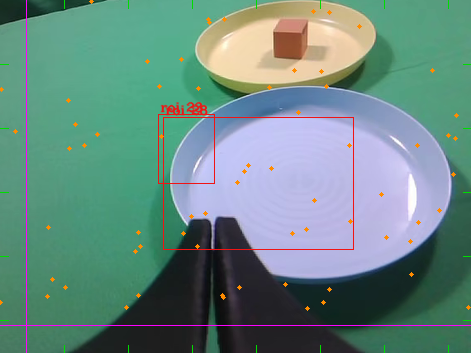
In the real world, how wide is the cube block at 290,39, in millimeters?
36
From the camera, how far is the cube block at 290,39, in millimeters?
450
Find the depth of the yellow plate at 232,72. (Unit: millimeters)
460
